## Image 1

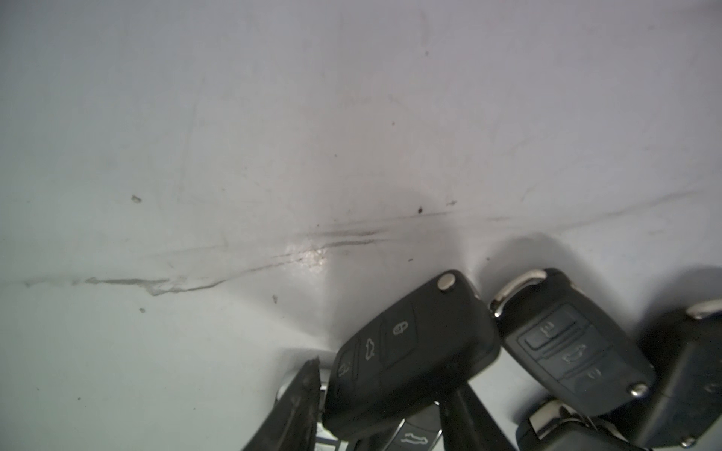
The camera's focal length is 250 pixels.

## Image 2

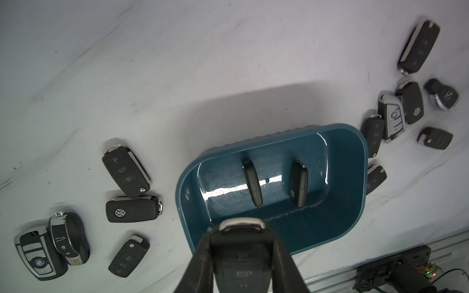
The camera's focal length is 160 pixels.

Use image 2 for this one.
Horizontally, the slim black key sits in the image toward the left.
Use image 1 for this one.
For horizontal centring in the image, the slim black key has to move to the left.
